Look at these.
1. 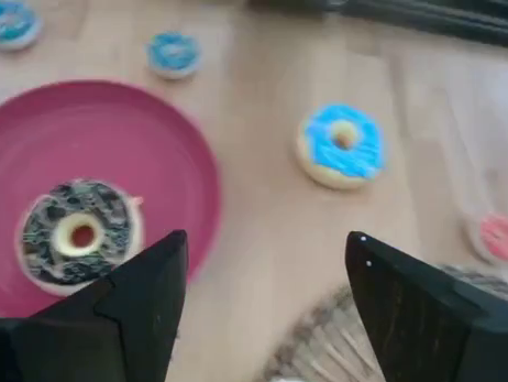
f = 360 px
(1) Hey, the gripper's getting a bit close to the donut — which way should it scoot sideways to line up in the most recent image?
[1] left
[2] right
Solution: 1
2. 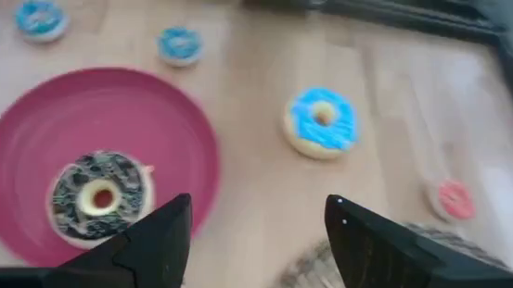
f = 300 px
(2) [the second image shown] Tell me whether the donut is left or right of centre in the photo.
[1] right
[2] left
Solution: 2
